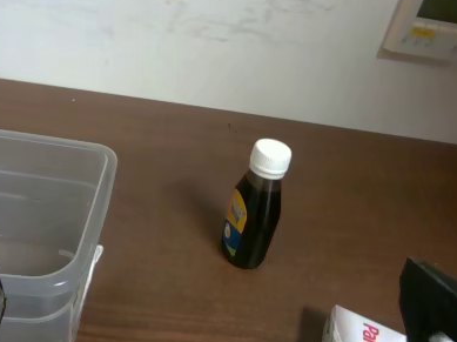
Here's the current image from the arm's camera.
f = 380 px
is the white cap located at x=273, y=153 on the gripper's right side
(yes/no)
yes
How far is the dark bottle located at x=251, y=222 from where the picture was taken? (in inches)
12.3
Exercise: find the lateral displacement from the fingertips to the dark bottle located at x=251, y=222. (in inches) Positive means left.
-2.1
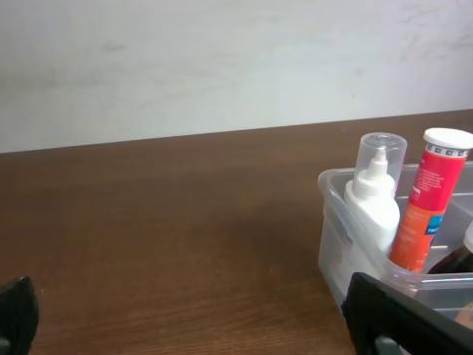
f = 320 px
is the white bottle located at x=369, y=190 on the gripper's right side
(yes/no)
yes
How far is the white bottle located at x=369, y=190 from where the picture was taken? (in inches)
9.6
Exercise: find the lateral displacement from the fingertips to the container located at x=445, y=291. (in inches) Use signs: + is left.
-5.9
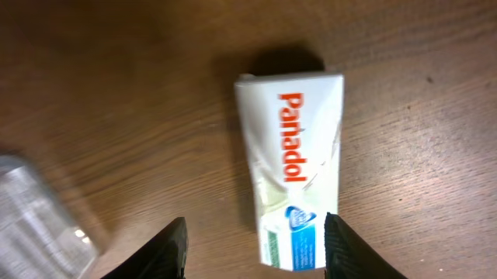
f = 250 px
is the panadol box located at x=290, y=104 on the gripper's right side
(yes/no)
yes
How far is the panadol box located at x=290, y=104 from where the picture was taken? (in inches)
4.9
